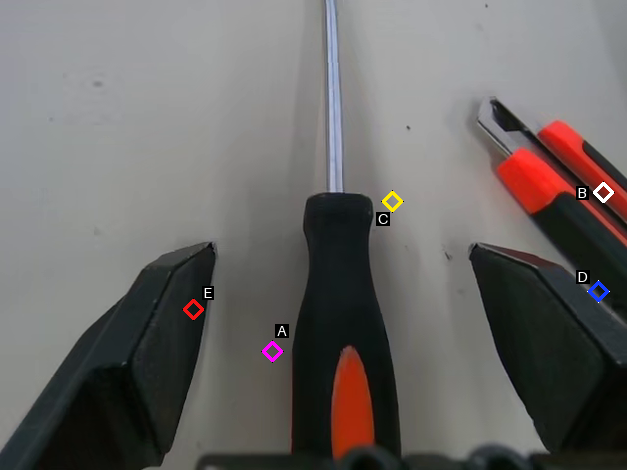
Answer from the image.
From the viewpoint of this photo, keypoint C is 11.7 cm away.
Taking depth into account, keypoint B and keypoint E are 12.7 cm apart.
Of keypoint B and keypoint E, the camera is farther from keypoint B.
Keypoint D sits 11.8 cm from the camera.
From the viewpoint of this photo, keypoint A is 9.7 cm away.
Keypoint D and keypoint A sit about 10.1 cm from each other.
